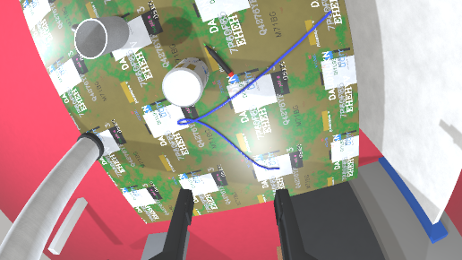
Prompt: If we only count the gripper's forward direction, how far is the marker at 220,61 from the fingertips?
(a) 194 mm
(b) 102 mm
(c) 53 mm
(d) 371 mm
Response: (d)

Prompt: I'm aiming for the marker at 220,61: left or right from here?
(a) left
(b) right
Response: (a)

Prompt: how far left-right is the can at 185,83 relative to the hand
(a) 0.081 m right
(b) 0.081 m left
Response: (b)

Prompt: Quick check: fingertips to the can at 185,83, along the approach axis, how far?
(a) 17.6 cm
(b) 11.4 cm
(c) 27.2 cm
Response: (c)

